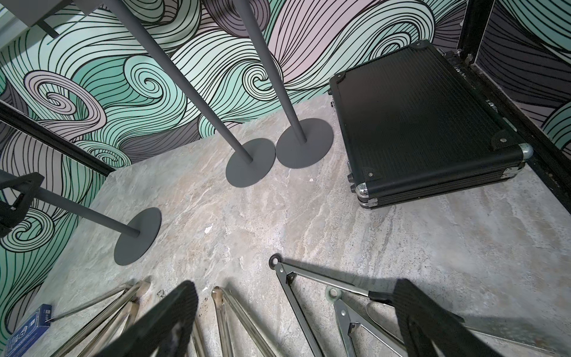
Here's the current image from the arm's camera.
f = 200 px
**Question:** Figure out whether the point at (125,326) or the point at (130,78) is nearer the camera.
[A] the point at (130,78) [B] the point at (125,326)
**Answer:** B

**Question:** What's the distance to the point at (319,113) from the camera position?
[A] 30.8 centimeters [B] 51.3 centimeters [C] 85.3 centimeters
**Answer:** B

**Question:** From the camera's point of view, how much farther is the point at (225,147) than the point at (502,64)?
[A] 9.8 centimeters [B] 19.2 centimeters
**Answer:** B

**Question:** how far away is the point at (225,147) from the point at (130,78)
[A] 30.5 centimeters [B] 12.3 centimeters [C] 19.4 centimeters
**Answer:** A

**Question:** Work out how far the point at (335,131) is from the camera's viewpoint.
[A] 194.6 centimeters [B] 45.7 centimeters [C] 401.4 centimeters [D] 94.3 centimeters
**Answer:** B

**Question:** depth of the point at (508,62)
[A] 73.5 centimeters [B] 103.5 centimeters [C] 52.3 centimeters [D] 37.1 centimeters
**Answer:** D

